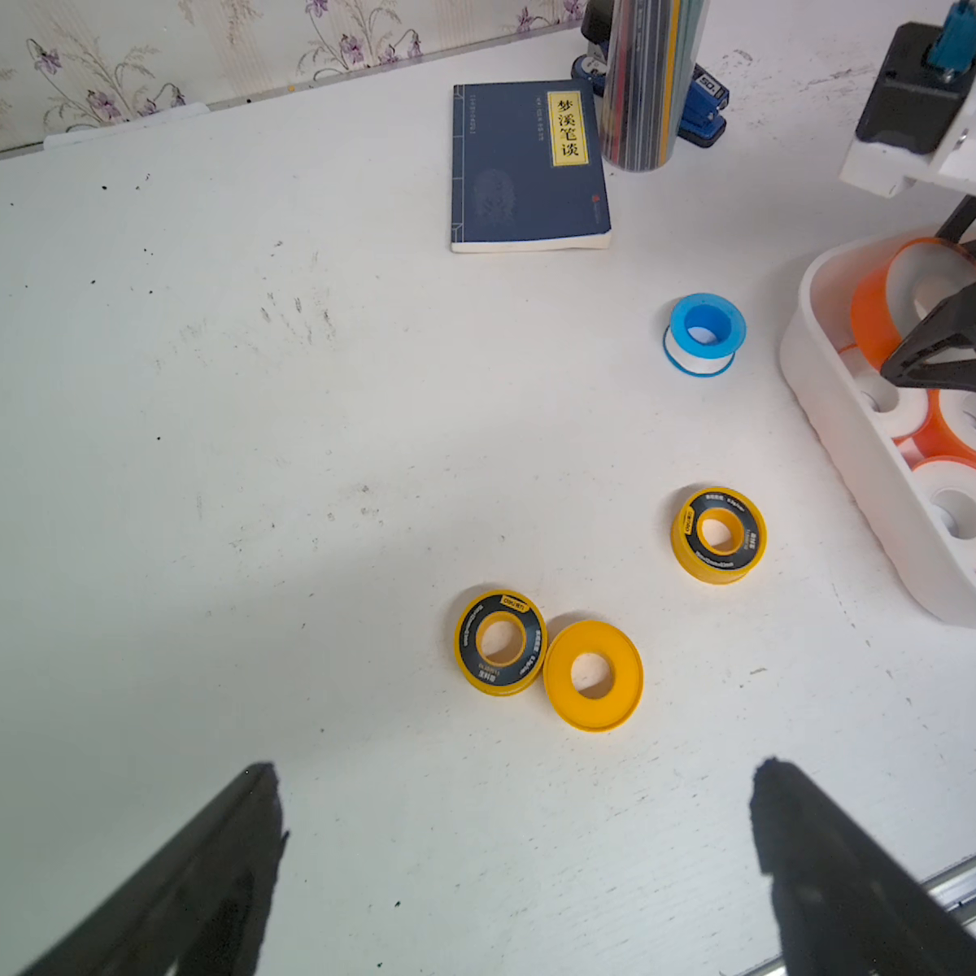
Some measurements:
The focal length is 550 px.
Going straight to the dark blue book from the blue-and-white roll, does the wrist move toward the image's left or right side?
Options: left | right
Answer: left
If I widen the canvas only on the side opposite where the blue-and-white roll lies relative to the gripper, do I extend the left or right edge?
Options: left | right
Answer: left
